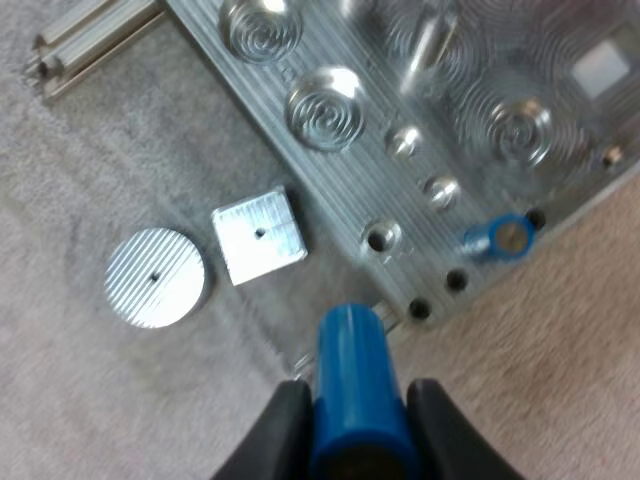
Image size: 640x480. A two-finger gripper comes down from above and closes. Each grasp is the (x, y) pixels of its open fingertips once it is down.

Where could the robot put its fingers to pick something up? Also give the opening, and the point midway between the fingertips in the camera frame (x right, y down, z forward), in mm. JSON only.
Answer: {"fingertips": [[165, 343], [167, 211]], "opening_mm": 73, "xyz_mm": [-89, 15, 336]}

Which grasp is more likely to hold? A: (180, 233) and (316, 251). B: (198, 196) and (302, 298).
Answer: B

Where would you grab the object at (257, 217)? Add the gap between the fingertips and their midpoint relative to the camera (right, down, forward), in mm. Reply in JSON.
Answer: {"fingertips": [[231, 190], [293, 281]], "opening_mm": 62, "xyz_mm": [-36, -7, 338]}

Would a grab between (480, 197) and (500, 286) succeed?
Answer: Yes

